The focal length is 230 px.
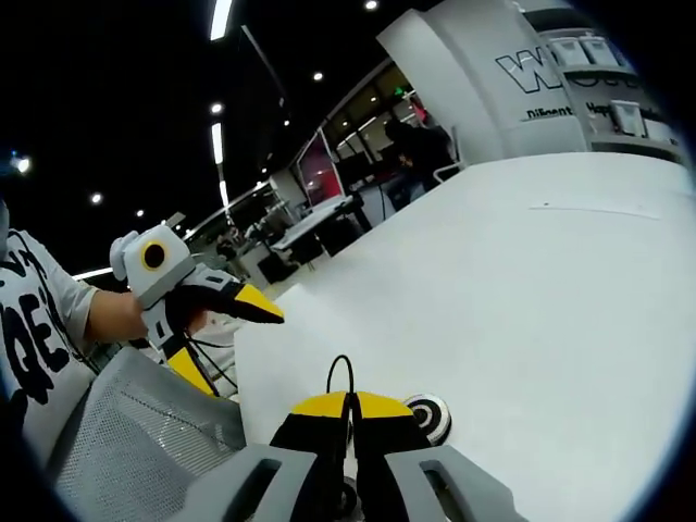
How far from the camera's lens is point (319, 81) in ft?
8.304

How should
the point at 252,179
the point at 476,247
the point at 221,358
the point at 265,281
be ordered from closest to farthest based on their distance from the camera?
1. the point at 476,247
2. the point at 221,358
3. the point at 265,281
4. the point at 252,179

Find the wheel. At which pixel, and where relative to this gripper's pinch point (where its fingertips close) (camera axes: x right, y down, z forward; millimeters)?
(430, 415), offset (51, 35, 5)

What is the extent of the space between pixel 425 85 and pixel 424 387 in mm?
2556

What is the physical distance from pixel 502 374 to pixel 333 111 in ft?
13.762

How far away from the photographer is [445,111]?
167.3 cm

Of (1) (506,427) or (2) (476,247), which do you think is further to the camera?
(2) (476,247)

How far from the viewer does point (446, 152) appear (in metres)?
1.783

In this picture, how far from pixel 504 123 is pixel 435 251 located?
6.449 ft

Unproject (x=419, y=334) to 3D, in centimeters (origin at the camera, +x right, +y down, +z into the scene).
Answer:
(7.3, 6.3, 23.3)

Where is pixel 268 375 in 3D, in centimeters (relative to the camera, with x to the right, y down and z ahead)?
(-11.9, 14.4, 29.4)

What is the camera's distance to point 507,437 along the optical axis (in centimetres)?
9.7

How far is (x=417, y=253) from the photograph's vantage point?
401 mm

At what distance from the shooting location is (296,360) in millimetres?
299

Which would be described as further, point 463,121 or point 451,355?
point 463,121

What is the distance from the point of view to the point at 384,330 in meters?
0.268

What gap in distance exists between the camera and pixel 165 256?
171 millimetres

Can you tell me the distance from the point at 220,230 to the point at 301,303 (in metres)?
4.818
